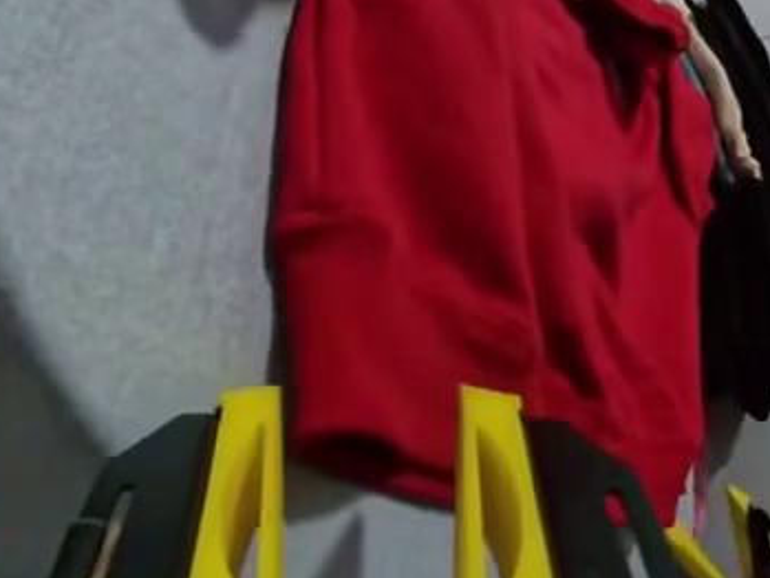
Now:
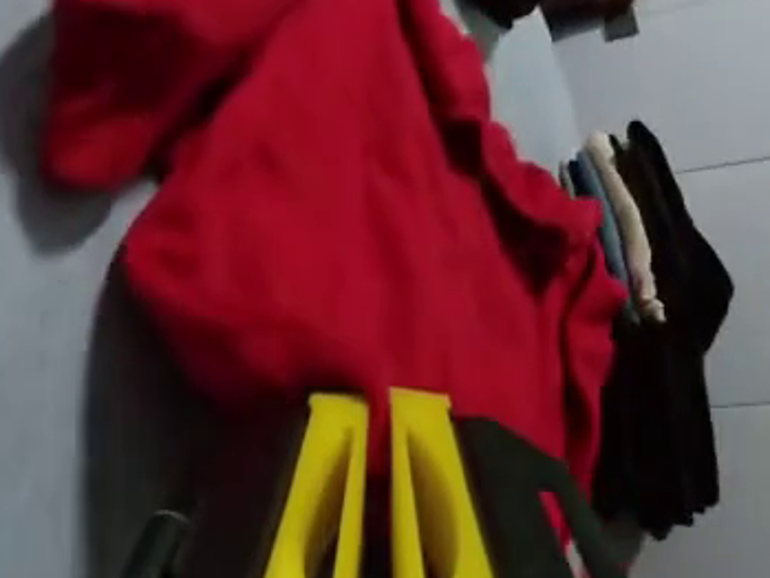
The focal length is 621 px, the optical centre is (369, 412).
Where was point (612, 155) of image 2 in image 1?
[689, 14]
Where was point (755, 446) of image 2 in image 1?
out of view
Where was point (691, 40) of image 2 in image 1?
out of view
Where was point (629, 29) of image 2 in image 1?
out of view
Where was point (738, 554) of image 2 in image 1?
out of view
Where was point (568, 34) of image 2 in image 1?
out of view
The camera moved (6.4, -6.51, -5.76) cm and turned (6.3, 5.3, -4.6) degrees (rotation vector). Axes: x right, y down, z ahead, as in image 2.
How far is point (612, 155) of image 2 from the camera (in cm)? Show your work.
In image 1: (689, 14)
Lens distortion: too large to triangulate
Depth ≈ 98.0 cm
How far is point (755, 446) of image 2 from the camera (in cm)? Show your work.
In image 1: out of view, so can't triangulate
Depth ≈ 115.8 cm
